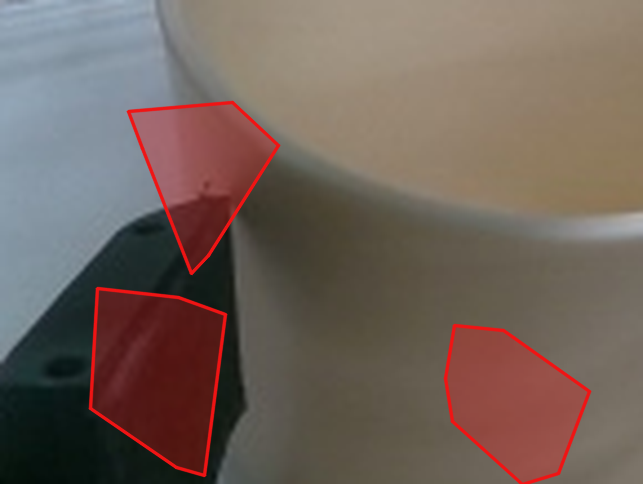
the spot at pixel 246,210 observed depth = 9.6 cm
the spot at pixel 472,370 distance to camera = 9.4 cm
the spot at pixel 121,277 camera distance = 8.3 cm
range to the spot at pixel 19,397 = 6.9 cm
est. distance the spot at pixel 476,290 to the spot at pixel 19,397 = 3.9 cm
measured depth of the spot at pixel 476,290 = 8.6 cm
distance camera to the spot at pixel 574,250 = 8.1 cm
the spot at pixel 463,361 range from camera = 9.3 cm
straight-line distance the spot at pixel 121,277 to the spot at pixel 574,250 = 3.8 cm
